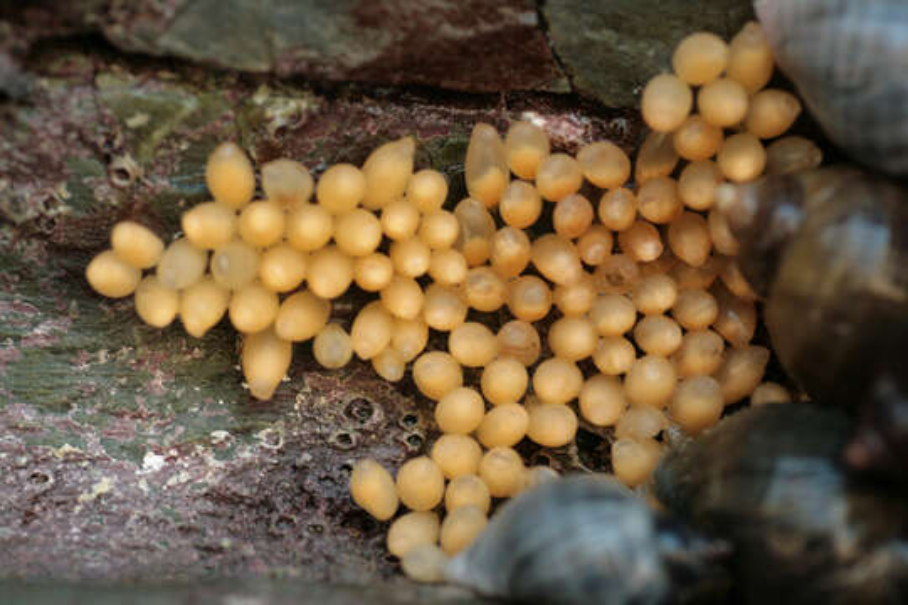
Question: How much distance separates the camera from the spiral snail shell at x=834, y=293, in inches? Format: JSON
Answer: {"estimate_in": 4.0}

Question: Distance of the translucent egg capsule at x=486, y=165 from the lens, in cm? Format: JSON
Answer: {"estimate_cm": 11.5}

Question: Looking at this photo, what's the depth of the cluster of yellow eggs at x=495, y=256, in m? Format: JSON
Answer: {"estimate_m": 0.115}

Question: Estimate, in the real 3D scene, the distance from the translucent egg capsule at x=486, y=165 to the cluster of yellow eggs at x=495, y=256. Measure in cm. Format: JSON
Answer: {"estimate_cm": 0.8}

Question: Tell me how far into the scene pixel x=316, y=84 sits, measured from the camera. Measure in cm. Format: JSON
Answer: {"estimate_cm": 11.4}

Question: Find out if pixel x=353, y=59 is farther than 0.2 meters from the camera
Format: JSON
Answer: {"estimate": false}

